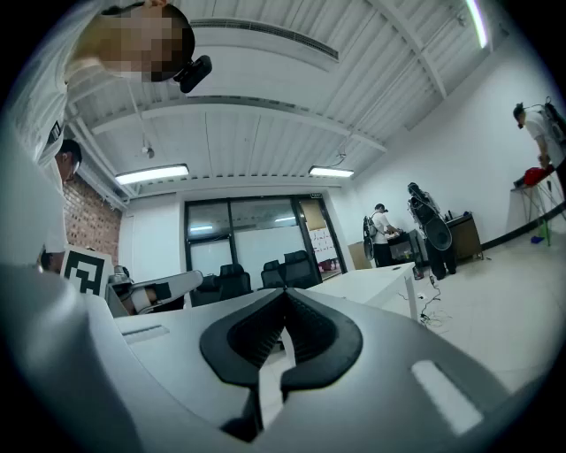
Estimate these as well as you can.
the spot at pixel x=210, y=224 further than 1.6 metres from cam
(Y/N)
Y
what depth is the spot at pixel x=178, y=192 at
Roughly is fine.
The spot at pixel x=178, y=192 sits about 2.2 metres away.
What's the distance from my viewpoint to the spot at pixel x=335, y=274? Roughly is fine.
The depth is 3.1 metres.
